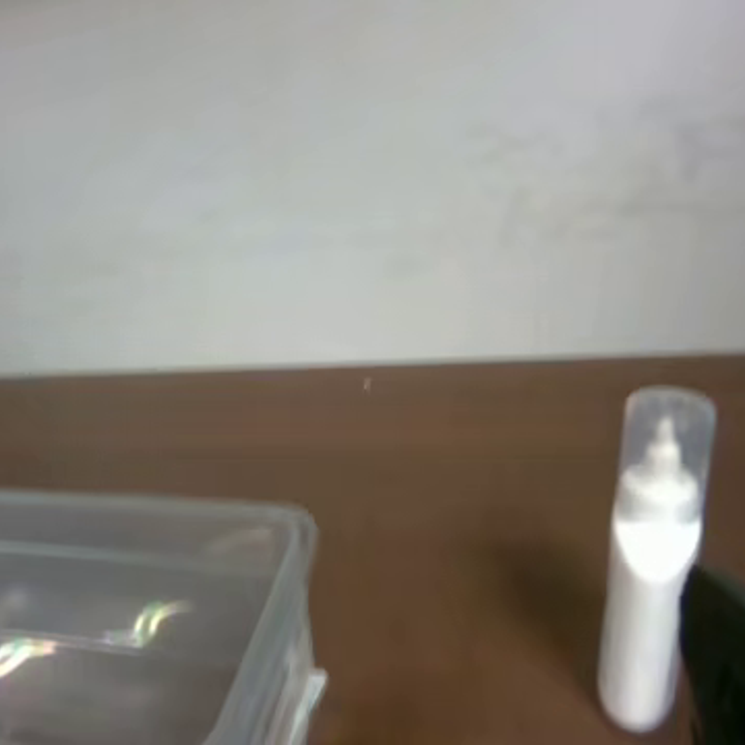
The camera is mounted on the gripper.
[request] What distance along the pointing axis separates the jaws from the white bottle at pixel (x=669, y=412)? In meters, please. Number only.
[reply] 0.148
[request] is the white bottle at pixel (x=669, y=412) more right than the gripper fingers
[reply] Yes
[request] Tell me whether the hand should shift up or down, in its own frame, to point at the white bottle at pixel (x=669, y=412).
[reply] down
